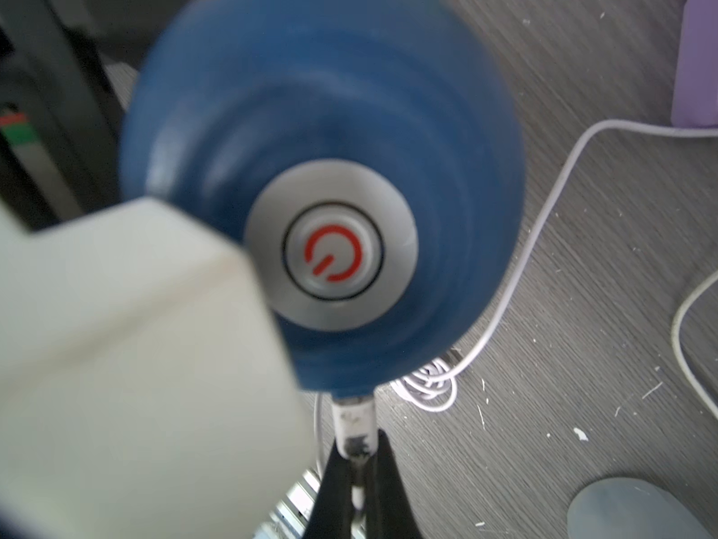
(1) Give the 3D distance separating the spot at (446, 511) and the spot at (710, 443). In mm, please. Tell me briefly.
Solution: roughly 199 mm
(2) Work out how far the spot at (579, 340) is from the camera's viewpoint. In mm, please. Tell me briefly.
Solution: Looks like 214 mm.
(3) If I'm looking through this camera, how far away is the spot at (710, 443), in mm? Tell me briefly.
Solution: Around 204 mm.
